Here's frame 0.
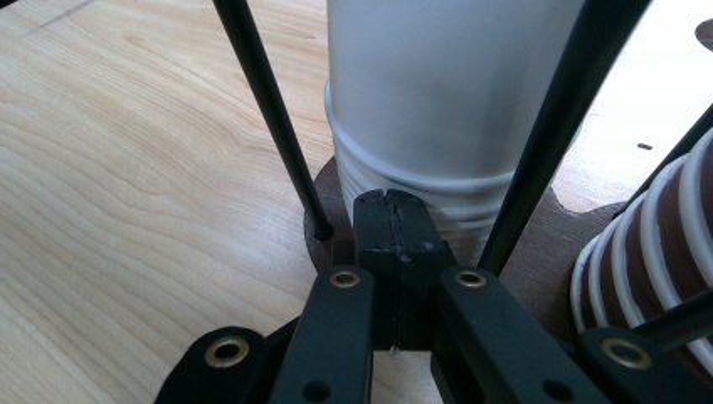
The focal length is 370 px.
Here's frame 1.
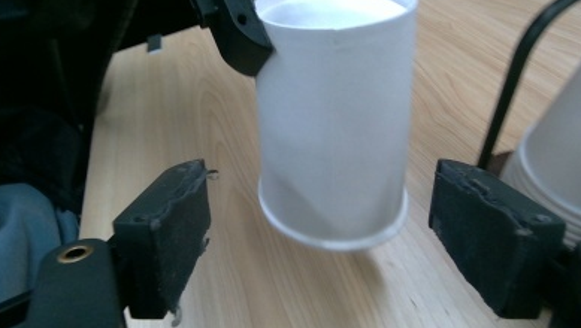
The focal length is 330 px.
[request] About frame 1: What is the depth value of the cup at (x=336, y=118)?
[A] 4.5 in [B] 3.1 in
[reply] [A] 4.5 in
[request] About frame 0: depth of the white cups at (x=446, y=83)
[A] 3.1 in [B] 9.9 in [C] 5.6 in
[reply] [A] 3.1 in
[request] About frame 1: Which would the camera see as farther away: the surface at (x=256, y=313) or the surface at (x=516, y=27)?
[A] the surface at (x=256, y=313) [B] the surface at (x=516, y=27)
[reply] [B] the surface at (x=516, y=27)
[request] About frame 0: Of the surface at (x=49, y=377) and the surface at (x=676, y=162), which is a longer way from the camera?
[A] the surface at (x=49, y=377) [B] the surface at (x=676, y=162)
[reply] [A] the surface at (x=49, y=377)
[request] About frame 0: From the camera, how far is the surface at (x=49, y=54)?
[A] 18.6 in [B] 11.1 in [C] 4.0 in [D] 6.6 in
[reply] [B] 11.1 in
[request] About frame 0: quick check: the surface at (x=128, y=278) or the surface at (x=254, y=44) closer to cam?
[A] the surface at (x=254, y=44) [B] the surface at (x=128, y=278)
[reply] [A] the surface at (x=254, y=44)
